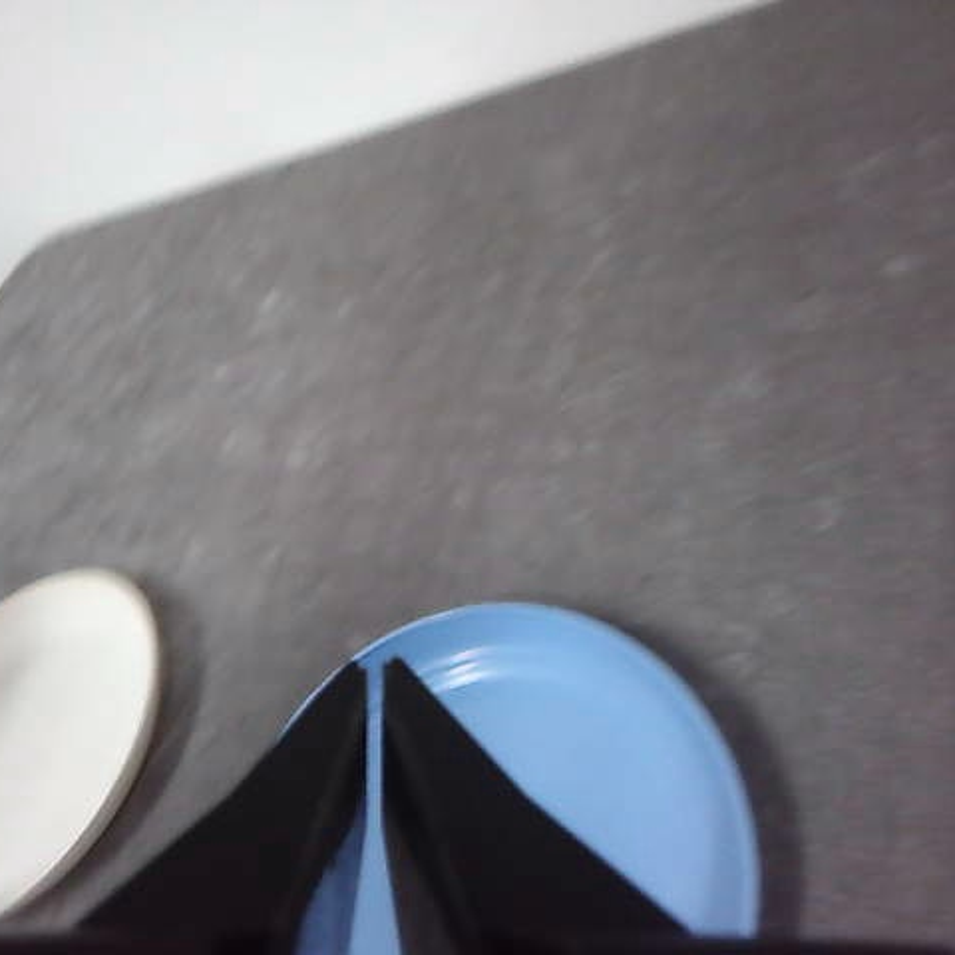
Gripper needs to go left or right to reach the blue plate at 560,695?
Right!

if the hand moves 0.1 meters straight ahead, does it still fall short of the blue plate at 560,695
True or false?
True

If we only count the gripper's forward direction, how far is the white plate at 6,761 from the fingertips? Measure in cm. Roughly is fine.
It's 30 centimeters.

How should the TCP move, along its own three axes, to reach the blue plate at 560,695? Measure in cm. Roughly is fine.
The hand-frame displacement from the fingertips to the blue plate at 560,695 is 8 centimeters to the right, 14 centimeters down and 20 centimeters forward.

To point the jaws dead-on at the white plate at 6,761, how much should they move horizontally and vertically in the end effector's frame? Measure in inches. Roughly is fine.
Go 8 inches to the left and 10 inches down.

